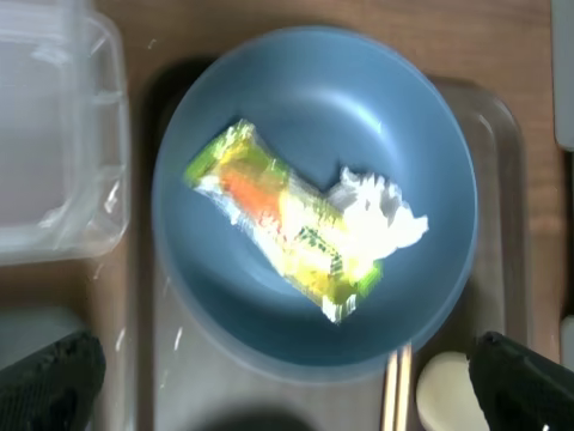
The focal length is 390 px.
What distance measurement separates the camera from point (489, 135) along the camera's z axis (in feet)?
1.057

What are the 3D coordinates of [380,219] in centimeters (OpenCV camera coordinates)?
(5.9, 0.3, 24.5)

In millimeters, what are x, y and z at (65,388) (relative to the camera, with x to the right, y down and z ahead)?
(-48, 37, 82)

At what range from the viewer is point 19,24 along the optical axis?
0.722 ft

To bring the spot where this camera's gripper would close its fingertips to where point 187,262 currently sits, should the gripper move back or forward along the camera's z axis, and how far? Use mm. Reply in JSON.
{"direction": "forward", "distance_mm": 126}

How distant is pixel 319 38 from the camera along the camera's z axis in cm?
22.8

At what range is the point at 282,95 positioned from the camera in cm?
25.2

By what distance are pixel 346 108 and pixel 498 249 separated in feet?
0.577

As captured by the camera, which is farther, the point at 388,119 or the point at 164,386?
the point at 388,119

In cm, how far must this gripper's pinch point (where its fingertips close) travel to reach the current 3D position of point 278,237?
14.3

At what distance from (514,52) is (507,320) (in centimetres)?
23.1

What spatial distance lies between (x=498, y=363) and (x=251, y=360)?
0.625 feet

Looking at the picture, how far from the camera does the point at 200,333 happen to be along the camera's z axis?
24.3 cm

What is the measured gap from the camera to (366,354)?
23.2 centimetres

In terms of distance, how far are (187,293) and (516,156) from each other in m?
0.294

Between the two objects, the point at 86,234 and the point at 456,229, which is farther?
the point at 456,229

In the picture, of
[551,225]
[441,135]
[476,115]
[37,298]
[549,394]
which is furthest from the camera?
[551,225]

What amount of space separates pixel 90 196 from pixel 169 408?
136mm

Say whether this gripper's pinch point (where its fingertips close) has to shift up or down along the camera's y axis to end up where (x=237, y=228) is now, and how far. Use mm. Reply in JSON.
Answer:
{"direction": "up", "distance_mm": 26}

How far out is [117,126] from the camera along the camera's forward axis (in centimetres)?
23.3

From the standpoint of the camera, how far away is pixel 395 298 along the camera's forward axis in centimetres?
26.1

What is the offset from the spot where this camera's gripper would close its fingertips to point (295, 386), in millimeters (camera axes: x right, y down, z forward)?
(7, 81, 166)

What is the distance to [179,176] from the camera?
221mm

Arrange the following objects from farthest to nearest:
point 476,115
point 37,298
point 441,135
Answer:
1. point 476,115
2. point 441,135
3. point 37,298

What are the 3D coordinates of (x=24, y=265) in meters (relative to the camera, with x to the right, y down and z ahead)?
(-0.148, 0.028, 0.215)

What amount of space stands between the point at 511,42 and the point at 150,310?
1.190ft
